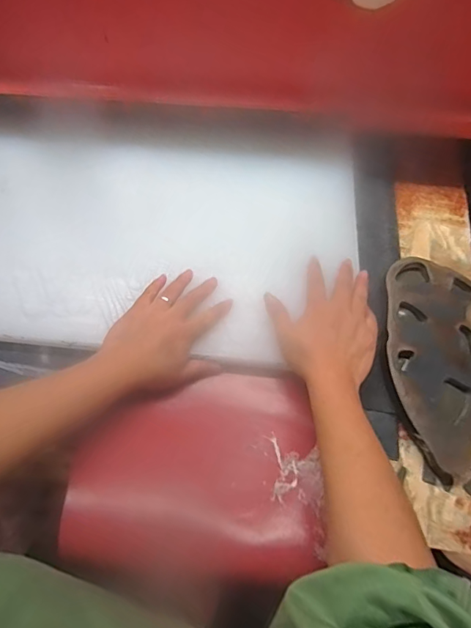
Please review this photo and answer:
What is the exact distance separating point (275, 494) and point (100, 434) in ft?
0.617

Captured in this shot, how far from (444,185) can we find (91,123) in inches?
20.83

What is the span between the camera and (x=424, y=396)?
49.5cm

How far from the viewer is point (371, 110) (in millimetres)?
517

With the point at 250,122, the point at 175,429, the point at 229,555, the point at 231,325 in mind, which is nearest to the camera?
the point at 229,555

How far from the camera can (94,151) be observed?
581 millimetres

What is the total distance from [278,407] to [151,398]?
144mm

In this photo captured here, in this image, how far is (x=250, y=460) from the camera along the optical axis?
44.8cm

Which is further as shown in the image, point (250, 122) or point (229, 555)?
point (250, 122)

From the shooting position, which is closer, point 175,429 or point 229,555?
point 229,555

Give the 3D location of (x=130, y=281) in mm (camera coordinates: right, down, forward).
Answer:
(-134, -43, 517)

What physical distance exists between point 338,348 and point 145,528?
0.259 m

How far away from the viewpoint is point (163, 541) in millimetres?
401

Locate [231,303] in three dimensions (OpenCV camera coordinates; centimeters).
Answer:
(-0.7, -1.5, 51.2)

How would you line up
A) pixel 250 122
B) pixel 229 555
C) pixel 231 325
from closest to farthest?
pixel 229 555
pixel 231 325
pixel 250 122

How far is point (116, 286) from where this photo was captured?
51.3 centimetres

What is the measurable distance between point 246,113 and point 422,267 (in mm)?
307

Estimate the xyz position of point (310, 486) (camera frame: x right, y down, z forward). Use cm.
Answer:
(7.2, 16.7, 43.8)

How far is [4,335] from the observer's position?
489 millimetres

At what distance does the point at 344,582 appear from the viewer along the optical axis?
0.985ft

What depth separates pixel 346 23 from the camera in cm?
45.7

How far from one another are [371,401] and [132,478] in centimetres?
28.1

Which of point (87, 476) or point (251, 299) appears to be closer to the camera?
point (87, 476)
